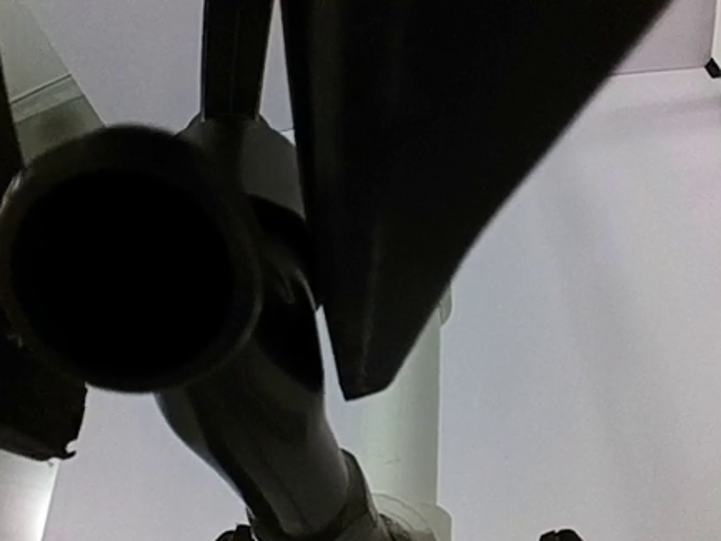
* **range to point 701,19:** 65 centimeters
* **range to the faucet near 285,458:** 7 centimeters
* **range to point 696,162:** 61 centimeters
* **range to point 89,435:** 64 centimeters
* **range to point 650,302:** 52 centimeters
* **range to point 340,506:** 8 centimeters
